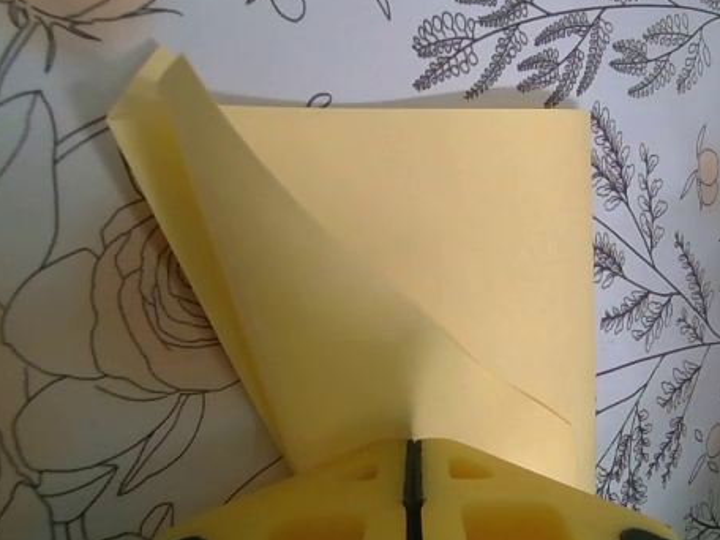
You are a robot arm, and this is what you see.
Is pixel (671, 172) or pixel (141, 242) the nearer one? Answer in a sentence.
In this photo, of pixel (671, 172) and pixel (141, 242), the one closer to the camera is pixel (141, 242).
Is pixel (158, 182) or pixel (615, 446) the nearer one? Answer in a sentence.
In this photo, of pixel (158, 182) and pixel (615, 446), the one closer to the camera is pixel (158, 182).
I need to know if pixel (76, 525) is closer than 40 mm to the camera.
no
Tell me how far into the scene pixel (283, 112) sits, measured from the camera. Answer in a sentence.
The distance from the camera to pixel (283, 112) is 80 mm.
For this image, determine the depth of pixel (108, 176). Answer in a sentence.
The depth of pixel (108, 176) is 70 mm.
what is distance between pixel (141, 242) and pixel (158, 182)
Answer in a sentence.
Pixel (158, 182) lies at a distance from pixel (141, 242) of about 7 mm.
